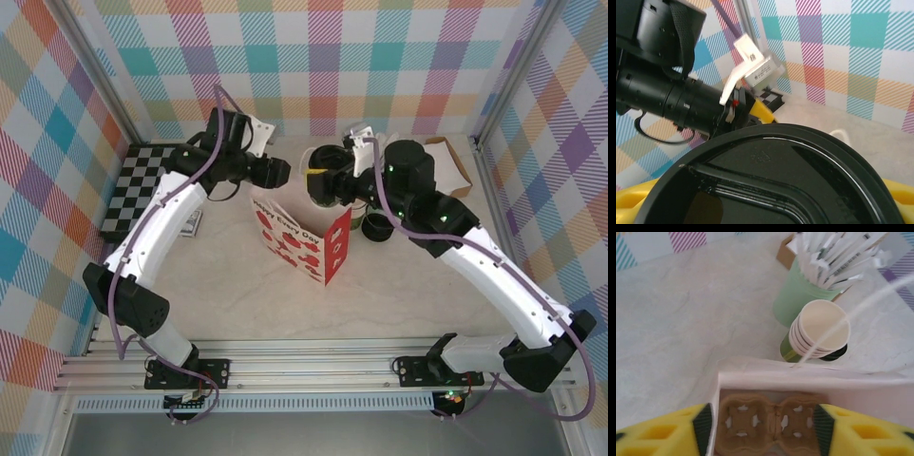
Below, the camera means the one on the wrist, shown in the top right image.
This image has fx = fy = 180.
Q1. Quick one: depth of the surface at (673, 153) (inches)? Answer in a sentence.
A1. The surface at (673, 153) appears at a camera distance of 29.1 in.

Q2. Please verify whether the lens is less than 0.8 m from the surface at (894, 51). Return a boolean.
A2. true

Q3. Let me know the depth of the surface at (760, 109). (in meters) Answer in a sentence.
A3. From where the picture was taken, the surface at (760, 109) is about 0.269 m away.

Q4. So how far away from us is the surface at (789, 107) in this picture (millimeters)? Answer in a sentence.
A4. The surface at (789, 107) appears at a camera distance of 788 mm.

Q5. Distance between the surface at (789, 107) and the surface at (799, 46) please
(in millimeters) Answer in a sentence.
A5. From the surface at (789, 107) to the surface at (799, 46) it is 254 mm.

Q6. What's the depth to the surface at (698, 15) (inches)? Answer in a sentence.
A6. The distance between the lens and the surface at (698, 15) is 6.9 in.

